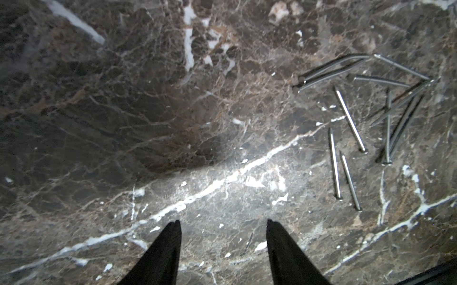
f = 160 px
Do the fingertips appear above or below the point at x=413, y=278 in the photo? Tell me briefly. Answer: The fingertips appear above the point at x=413, y=278 in the photo.
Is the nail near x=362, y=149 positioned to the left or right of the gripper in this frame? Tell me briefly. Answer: Right!
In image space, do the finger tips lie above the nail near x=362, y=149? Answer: No.
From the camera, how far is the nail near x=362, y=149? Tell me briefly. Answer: Around 6.4 inches.
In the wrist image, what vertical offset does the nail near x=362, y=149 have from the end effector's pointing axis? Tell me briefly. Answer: Just 0.2 inches up.
